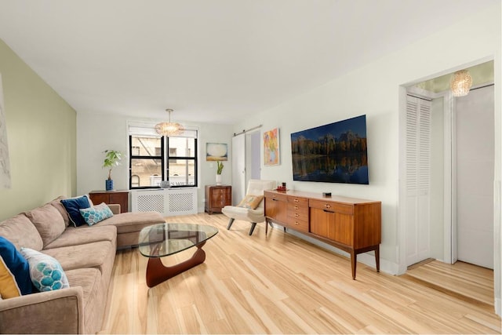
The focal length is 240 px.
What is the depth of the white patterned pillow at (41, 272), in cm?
139.6
